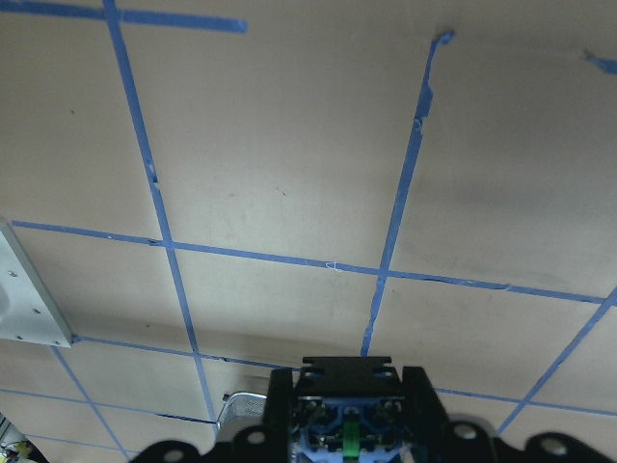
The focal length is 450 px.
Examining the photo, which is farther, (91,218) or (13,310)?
(13,310)

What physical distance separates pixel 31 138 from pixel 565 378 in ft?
2.221

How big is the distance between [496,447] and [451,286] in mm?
388

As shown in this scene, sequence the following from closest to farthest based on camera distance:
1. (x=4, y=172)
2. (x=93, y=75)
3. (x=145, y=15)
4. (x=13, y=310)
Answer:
(x=145, y=15), (x=93, y=75), (x=4, y=172), (x=13, y=310)

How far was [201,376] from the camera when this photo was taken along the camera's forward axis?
0.712m

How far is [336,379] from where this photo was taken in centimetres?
14.4

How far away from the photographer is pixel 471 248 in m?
0.443

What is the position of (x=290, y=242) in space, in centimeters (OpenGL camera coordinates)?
(-2.3, -1.3, -47.2)

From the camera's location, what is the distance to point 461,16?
29.9cm

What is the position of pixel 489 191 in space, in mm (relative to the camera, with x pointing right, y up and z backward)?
(156, 35, -394)

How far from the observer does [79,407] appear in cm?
87.2

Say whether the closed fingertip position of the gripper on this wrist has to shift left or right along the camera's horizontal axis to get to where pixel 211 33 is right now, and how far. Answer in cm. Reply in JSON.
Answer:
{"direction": "left", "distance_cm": 8.7}

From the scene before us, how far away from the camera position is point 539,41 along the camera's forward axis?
0.303 m

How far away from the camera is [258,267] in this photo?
19.99 inches

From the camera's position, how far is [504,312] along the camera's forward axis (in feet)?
1.651

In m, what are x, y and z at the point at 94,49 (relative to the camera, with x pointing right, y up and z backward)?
(-0.171, 0.142, -0.350)

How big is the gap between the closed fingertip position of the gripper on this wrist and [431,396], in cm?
3.8

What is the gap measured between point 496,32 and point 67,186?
0.417m

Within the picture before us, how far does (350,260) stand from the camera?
1.574ft

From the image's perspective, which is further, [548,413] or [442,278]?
[548,413]

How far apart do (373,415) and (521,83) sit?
28.3 centimetres

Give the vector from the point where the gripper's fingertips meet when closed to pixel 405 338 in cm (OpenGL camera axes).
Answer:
(10.5, -7.7, -40.3)

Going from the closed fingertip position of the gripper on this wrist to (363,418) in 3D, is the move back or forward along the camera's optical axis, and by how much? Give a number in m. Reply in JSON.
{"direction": "back", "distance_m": 0.025}

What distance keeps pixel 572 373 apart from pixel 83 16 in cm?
65.5

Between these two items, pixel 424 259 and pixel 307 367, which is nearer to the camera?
pixel 307 367

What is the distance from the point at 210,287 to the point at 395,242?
237 millimetres

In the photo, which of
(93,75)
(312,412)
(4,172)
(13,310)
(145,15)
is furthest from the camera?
(13,310)
